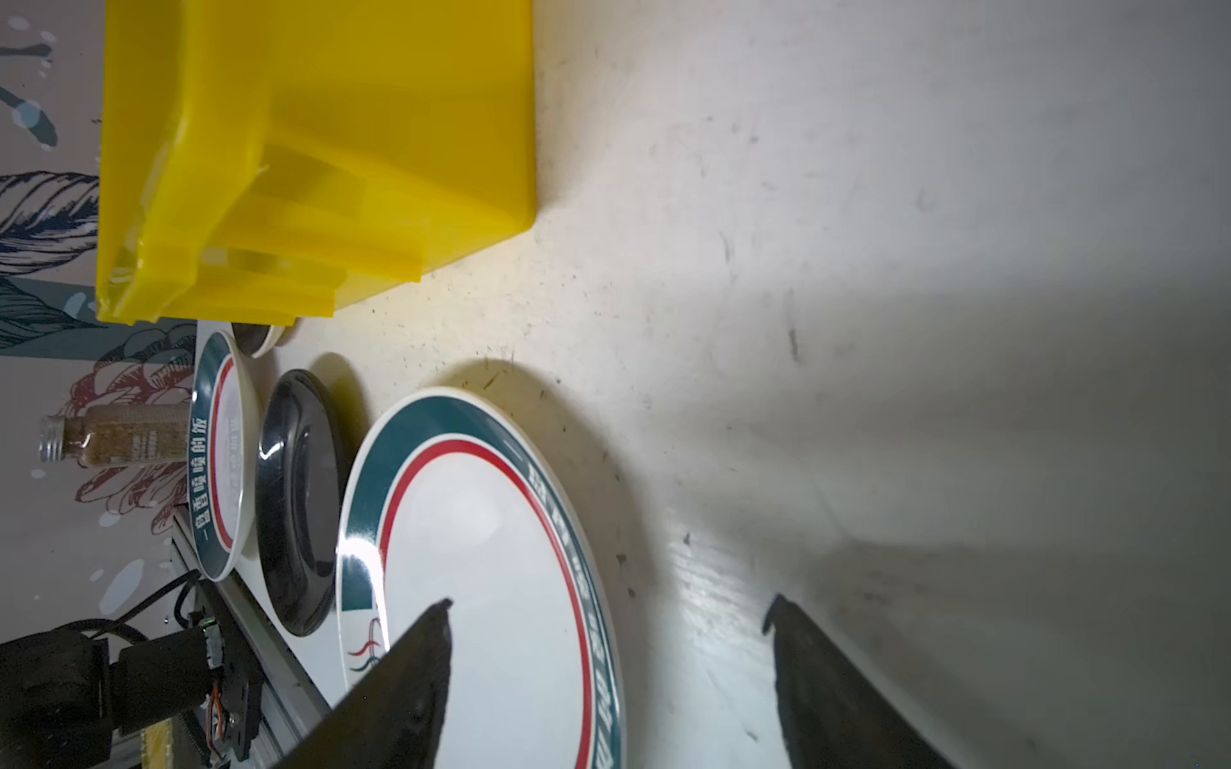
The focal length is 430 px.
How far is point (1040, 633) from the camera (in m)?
0.079
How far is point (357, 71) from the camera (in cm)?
10.3
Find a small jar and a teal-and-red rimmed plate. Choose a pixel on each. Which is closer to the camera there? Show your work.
Small jar: at (138, 434), depth ≈ 45.3 cm
Teal-and-red rimmed plate: at (459, 521), depth ≈ 18.4 cm
Comparison: 18.4 < 45.3
Closer to the camera: teal-and-red rimmed plate
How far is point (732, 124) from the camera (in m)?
0.115
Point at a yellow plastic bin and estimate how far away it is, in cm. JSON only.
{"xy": [318, 134], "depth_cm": 9.5}
